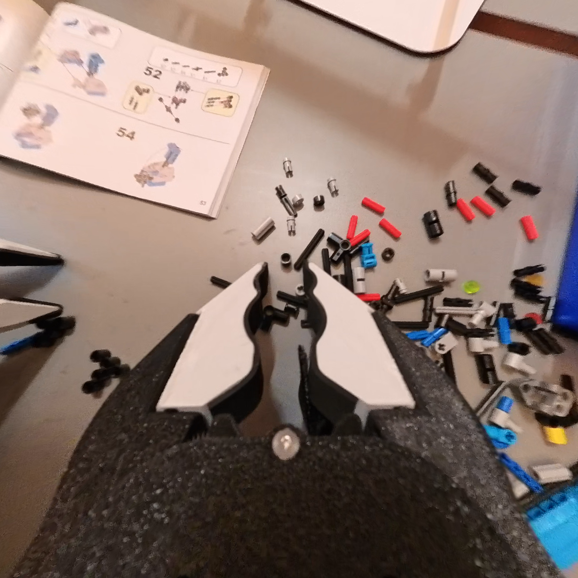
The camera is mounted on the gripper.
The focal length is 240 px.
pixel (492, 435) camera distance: 13.4 centimeters
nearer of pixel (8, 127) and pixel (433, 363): pixel (433, 363)
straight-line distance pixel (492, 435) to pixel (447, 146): 18.5 centimeters
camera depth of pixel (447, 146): 17.1 centimeters
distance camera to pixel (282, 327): 15.4 centimeters
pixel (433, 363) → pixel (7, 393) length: 23.7 centimeters
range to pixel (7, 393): 15.1 centimeters
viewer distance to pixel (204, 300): 15.9 centimeters
